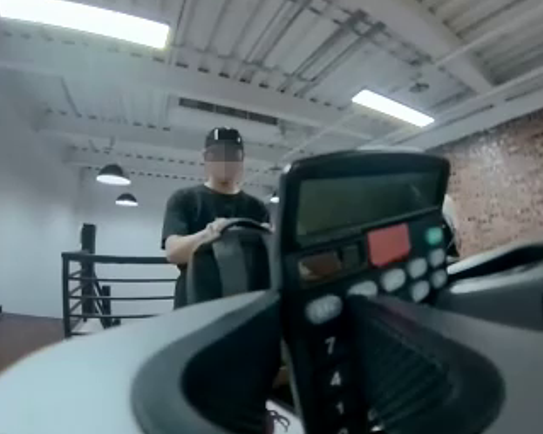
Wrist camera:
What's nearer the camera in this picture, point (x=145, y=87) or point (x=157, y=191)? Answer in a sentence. I'd say point (x=145, y=87).
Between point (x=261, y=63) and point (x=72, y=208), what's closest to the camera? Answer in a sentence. Point (x=261, y=63) is in front.
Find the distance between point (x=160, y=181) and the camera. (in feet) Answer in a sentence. That's 17.1 feet.
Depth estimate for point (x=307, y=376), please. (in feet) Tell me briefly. Close to 0.3 feet.
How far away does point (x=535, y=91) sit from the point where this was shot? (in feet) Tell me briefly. About 5.9 feet.
